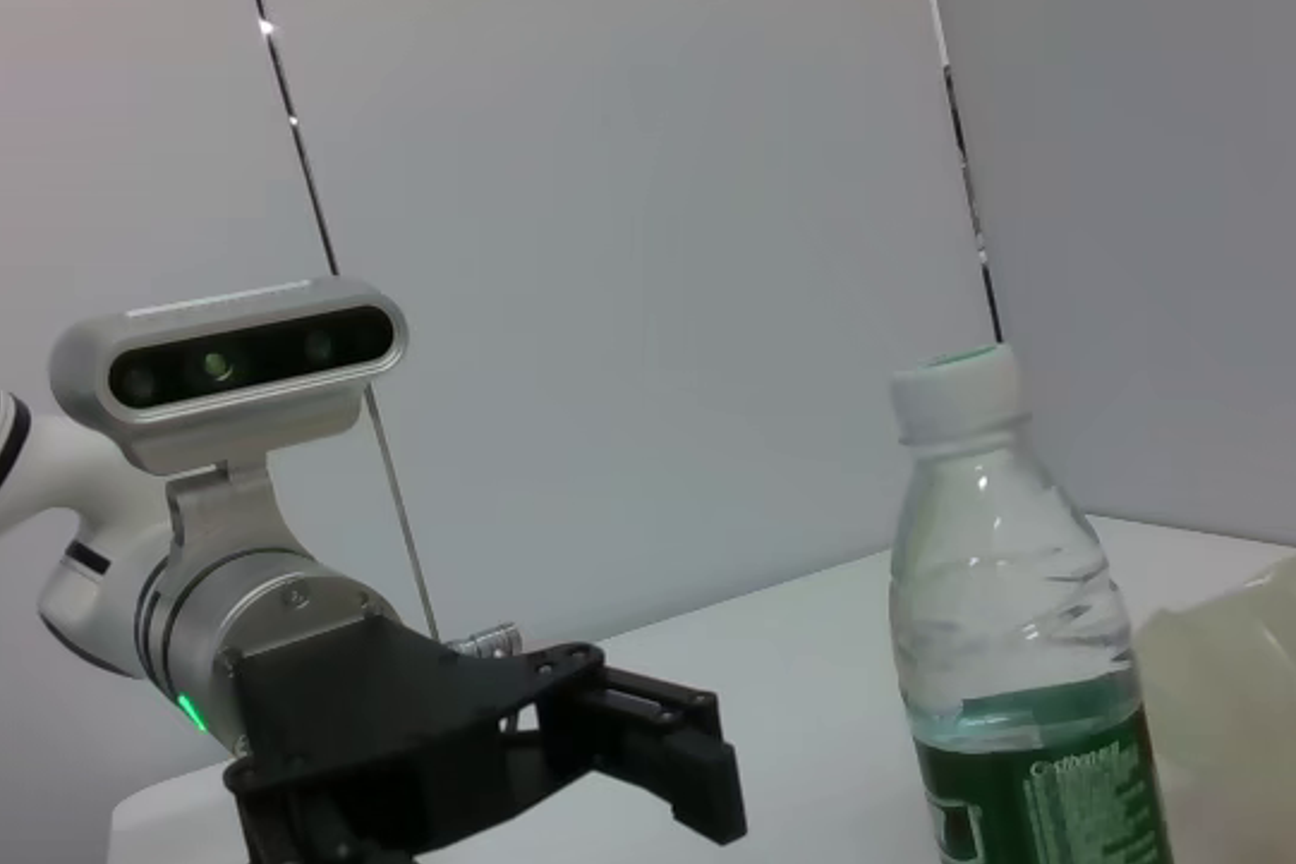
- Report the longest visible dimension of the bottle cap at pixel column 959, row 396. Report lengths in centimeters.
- 3.1 centimeters, roughly.
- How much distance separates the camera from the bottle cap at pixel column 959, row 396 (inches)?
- It's roughly 14.2 inches from the lens.
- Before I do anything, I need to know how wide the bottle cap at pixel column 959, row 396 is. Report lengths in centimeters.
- Maybe 2.0 centimeters.
